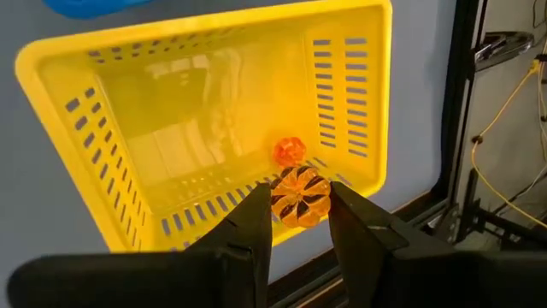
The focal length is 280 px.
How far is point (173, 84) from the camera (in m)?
0.151
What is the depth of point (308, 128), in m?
0.204
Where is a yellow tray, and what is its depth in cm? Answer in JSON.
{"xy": [169, 98], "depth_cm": 15.3}
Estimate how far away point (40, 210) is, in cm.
14.0
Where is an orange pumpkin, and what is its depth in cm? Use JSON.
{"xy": [301, 189], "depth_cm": 10.9}
